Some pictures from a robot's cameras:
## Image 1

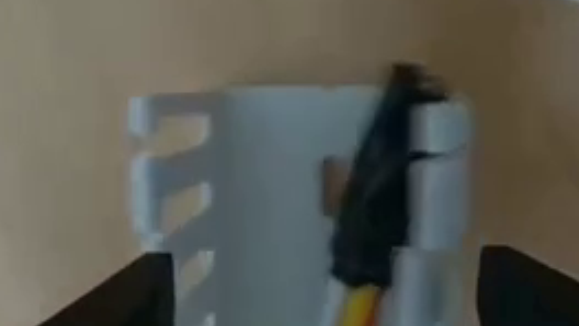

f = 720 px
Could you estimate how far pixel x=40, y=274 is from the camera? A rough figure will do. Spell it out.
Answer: Eighteen centimetres
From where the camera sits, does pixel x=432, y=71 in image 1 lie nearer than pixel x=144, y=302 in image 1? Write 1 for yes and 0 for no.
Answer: 0
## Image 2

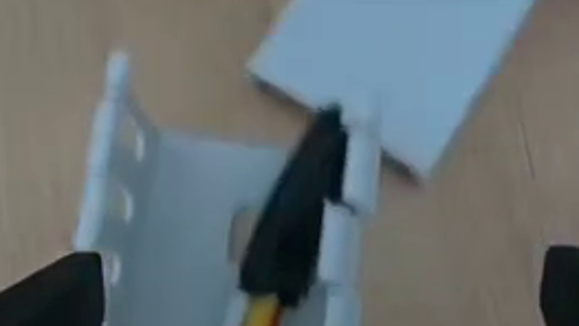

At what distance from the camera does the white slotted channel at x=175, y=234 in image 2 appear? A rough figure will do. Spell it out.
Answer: Seventeen centimetres
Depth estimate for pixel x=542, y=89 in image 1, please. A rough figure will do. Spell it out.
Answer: Fourteen centimetres
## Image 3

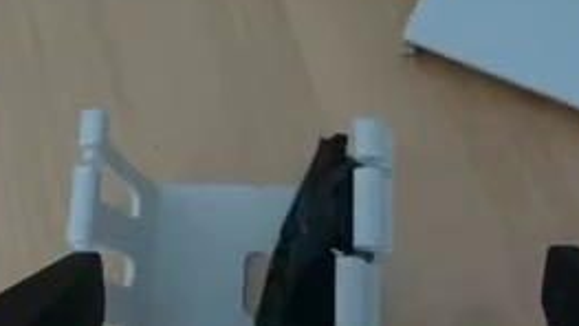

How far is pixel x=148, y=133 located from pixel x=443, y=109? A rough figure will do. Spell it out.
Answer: Seven centimetres
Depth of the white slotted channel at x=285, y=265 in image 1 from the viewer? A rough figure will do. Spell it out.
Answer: Fifteen centimetres
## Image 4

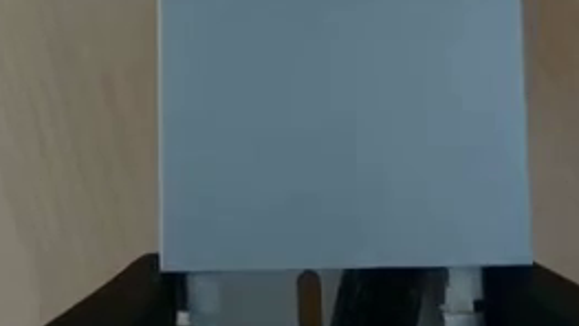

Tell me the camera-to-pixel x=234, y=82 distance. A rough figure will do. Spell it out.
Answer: Ten centimetres
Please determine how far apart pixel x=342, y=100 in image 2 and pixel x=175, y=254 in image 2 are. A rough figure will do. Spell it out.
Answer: Five centimetres
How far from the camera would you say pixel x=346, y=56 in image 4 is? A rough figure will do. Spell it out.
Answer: Ten centimetres
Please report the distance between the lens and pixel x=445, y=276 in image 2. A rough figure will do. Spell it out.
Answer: Seventeen centimetres
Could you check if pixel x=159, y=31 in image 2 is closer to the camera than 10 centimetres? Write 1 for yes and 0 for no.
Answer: 0
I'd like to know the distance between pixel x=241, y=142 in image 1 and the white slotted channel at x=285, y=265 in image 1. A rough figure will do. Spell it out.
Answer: Three centimetres
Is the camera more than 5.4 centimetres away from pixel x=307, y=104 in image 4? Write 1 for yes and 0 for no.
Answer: 1
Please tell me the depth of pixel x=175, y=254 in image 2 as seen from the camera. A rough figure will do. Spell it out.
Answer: Seventeen centimetres
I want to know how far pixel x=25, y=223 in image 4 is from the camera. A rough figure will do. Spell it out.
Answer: Sixteen centimetres
